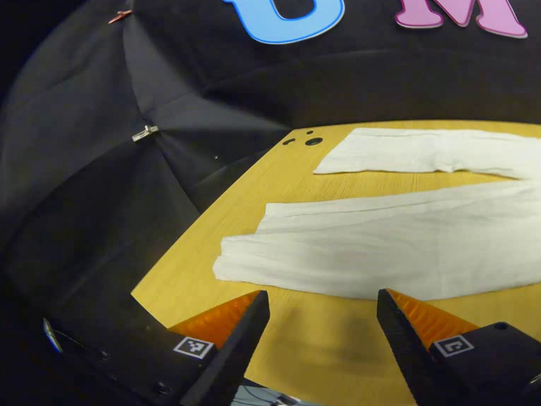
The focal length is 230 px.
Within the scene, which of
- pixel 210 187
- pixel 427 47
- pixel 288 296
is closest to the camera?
pixel 288 296

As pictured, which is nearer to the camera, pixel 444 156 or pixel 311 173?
pixel 444 156

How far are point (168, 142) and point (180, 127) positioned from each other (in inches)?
3.28

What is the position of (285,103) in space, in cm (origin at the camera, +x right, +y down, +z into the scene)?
(3.6, -37.6, 68.8)

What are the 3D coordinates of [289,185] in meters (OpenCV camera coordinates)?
(0.040, -0.044, 0.484)

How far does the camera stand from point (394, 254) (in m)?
0.235

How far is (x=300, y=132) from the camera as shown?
752mm

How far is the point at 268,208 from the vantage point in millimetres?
427

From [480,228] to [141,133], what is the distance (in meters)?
1.010

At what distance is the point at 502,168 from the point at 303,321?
0.445 meters

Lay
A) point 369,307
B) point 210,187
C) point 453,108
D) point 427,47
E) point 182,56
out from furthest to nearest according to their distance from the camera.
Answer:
point 210,187
point 182,56
point 453,108
point 427,47
point 369,307

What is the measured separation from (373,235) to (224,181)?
752 mm

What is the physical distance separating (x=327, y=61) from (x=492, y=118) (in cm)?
52.4

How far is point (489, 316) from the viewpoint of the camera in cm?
11.6

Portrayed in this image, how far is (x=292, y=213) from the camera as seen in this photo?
38.8cm

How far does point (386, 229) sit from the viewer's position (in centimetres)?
27.2

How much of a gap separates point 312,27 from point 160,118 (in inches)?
25.42

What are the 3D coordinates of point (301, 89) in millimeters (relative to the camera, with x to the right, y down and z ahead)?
(77, -395, 612)

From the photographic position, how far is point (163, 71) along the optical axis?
66.4cm

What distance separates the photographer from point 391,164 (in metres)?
0.398

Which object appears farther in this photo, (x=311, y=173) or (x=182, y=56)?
(x=182, y=56)

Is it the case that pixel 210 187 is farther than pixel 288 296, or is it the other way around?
pixel 210 187

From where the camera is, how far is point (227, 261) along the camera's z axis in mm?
344
